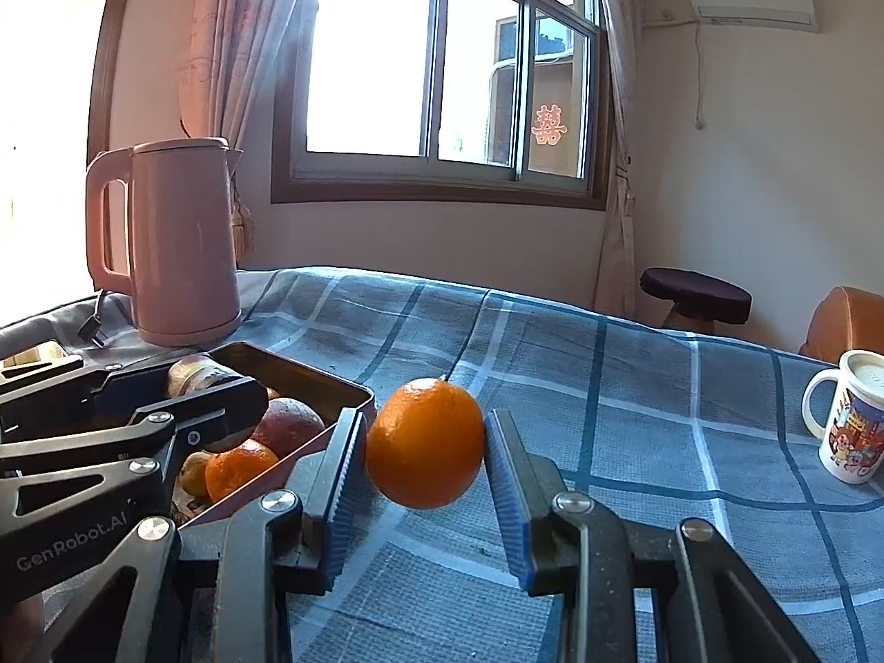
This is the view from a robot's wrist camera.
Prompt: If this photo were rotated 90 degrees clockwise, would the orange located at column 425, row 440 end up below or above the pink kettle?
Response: below

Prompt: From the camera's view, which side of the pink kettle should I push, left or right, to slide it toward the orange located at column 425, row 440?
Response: left

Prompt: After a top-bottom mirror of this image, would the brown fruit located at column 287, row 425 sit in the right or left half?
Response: left

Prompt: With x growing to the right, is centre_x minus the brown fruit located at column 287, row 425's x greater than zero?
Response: yes

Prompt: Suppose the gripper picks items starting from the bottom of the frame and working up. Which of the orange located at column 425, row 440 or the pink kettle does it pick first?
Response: the orange

